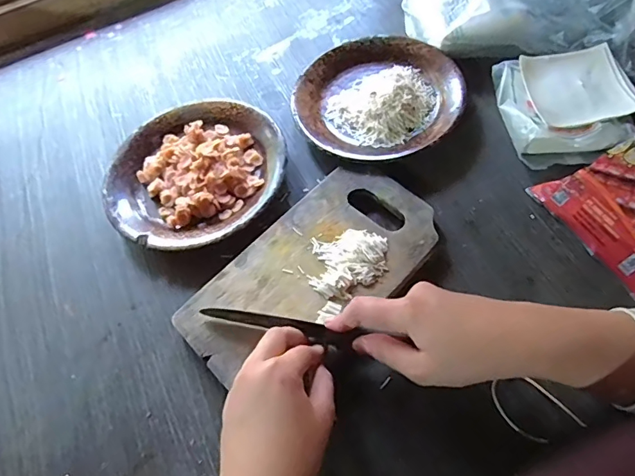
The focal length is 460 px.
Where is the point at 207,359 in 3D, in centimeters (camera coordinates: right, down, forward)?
(-8.8, 9.8, 40.2)

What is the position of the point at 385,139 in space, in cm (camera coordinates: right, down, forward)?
(7.5, -10.6, 48.7)

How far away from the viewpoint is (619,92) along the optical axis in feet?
1.47

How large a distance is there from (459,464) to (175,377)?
24.1 cm

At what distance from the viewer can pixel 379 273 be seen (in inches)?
16.23

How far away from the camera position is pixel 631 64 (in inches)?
17.94

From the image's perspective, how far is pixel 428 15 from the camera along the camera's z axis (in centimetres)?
53.2

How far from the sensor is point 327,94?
0.54m

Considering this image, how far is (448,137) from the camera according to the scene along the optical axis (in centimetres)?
46.9

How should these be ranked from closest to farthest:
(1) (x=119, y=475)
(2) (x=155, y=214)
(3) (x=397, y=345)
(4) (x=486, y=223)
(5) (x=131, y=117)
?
(3) (x=397, y=345)
(1) (x=119, y=475)
(4) (x=486, y=223)
(2) (x=155, y=214)
(5) (x=131, y=117)

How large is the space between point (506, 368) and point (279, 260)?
219 millimetres

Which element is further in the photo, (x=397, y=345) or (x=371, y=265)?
(x=371, y=265)

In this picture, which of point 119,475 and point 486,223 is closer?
point 119,475

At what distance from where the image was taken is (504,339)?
29.5cm

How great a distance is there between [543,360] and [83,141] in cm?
54.2

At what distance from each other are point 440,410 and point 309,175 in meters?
0.27

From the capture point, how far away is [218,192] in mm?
483

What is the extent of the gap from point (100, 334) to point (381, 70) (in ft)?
1.32

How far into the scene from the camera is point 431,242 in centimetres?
41.9

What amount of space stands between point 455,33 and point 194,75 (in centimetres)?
33.0

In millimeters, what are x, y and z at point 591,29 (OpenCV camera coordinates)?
(308, -234, 478)

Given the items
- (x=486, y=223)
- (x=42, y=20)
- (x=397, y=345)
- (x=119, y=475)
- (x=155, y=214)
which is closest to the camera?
(x=397, y=345)

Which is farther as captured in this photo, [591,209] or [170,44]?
[170,44]
